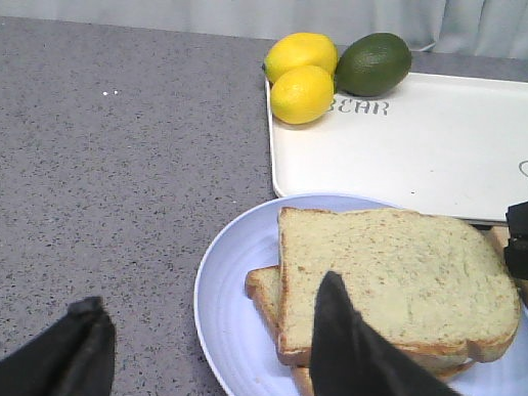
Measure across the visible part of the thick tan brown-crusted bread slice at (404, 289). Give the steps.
Real span: about 14.1 cm
Endpoints: (282, 288), (516, 291)
Apparent span = sqrt((516 - 282)^2 + (291 - 288)^2) = 234 px
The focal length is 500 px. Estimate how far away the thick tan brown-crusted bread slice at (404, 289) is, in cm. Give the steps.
Depth = focal length * real span / apparent span = 500 * 14.1 / 234 = 30.1 cm
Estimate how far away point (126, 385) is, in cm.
31.0
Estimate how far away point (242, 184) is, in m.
0.46
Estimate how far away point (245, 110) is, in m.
0.56
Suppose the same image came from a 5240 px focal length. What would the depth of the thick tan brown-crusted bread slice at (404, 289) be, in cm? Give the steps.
Depth = focal length * real span / apparent span = 5240 * 14.1 / 234 = 315.7 cm
